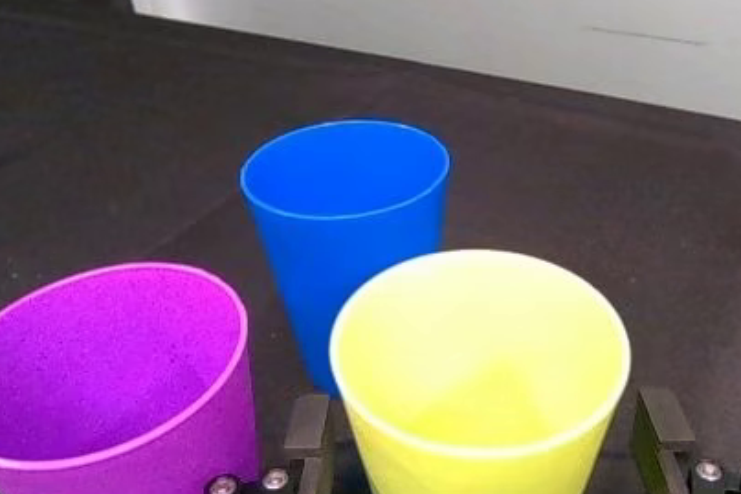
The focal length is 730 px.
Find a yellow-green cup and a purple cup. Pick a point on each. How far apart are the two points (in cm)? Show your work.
Yellow-green cup: pixel (481, 362), depth ≈ 19.2 cm
Purple cup: pixel (98, 399), depth ≈ 19.0 cm
Offset across the image ≈ 10.2 cm
Depth offset = 19.2 − 19.0 = 0.2 cm
Straight-line distance = √(offset across the image² + depth offset²) = √(10.2² + 0.2²) = 10.2 cm
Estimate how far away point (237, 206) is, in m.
0.36
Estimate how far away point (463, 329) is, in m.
0.19
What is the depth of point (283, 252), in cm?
20.8
